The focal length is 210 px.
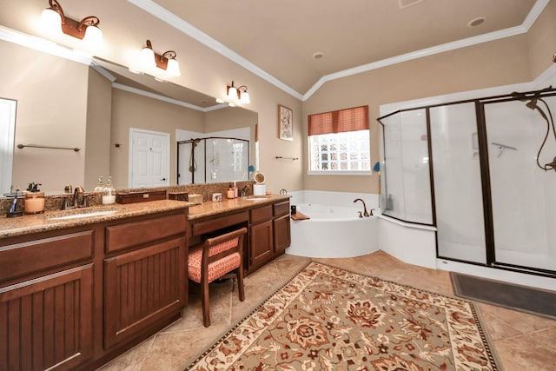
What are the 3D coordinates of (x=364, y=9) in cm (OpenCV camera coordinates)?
(97, -197, 238)

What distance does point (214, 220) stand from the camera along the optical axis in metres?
1.88

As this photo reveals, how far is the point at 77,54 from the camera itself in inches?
61.4

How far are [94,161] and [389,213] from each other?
3473 mm

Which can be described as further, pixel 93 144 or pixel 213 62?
pixel 213 62

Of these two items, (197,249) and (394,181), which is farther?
(394,181)

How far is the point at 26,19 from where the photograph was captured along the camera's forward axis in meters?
1.39

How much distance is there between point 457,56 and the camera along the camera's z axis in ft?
9.78

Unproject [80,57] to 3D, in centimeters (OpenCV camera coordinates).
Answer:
(-146, -94, 157)

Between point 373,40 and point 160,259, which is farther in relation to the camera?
point 373,40

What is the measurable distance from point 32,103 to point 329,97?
3832mm

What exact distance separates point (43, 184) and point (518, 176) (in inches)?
185

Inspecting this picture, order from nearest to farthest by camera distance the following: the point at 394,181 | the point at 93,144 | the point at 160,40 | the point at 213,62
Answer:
1. the point at 93,144
2. the point at 160,40
3. the point at 213,62
4. the point at 394,181

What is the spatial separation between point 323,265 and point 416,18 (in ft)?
10.4

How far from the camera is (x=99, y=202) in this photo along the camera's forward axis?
1.64 metres

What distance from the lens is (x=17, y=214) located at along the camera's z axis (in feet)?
4.02

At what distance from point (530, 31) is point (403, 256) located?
307cm

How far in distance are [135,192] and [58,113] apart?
727mm

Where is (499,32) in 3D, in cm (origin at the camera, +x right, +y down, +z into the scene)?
(282, -195, 272)

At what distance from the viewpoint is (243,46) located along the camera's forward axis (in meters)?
2.73

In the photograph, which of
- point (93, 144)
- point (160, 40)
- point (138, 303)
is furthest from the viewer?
point (160, 40)

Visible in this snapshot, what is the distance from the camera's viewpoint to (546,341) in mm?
1418

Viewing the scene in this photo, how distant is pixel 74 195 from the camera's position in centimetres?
150
